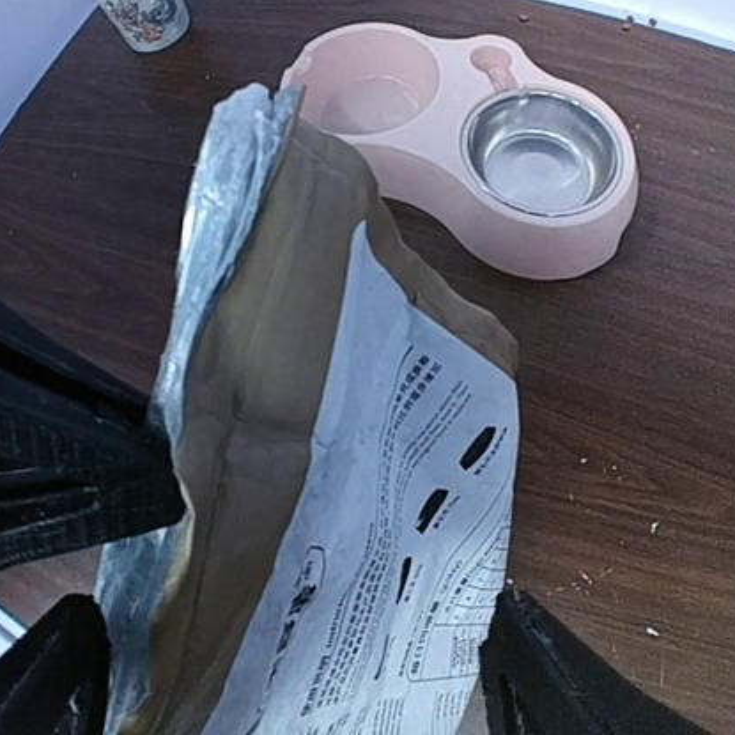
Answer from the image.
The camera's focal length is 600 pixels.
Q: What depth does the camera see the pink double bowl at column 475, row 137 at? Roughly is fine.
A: 42 centimetres
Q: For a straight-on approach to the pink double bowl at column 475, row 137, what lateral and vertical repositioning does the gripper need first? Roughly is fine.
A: Right 14 centimetres / up 3 centimetres
